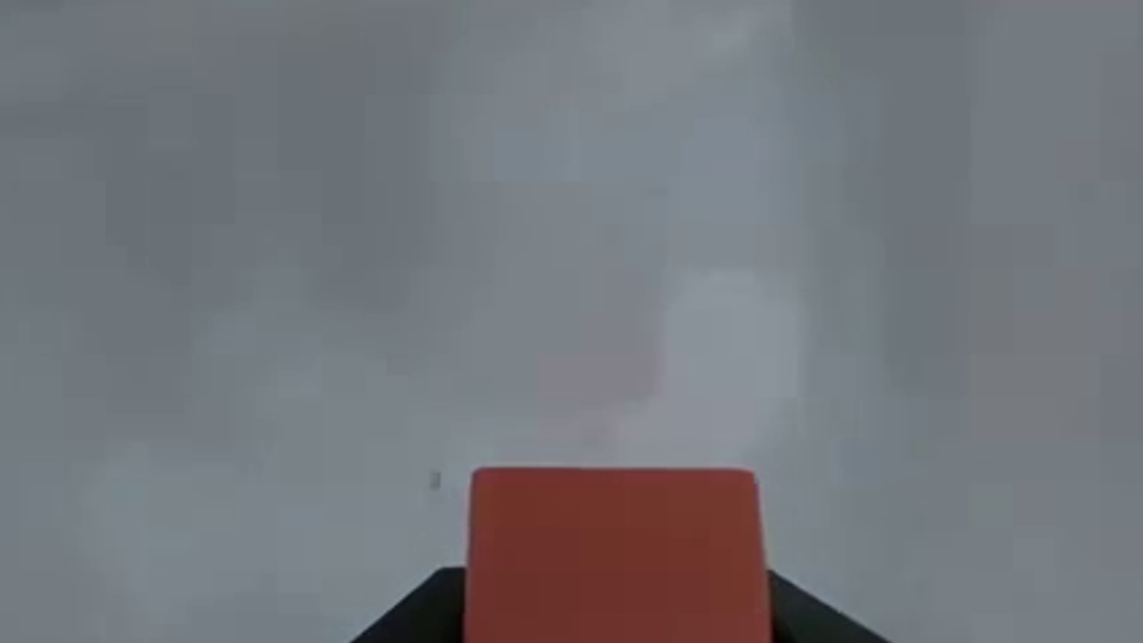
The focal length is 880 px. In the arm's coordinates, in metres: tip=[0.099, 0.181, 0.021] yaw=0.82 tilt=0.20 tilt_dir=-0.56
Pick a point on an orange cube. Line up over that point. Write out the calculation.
Orange cube: at (617, 587)
Where the gripper would land: (592, 605)
Error right in the picture: about -0.001 m
Error up in the picture: about 0.019 m
Picture right, in the arm's axes = (cos(yaw), sin(yaw)) = (cos(0.82), sin(0.82)) = (0.682, 0.731)
Picture up, in the arm's axes = (-sin(yaw), cos(yaw)) = (-0.731, 0.682)
Move = error right * picture right + error up * picture up = -0.001 * (0.682, 0.731) + 0.019 * (-0.731, 0.682) = (-0.015, 0.012) m
New position = tip + move = (0.099, 0.181) + (-0.015, 0.012) = (0.084, 0.193) m
Length of the move = sqrt((-0.015)^2 + 0.012^2) = 0.019 m
Already lined up (within 0.02 m)? 0.019 < 0.02, so yes
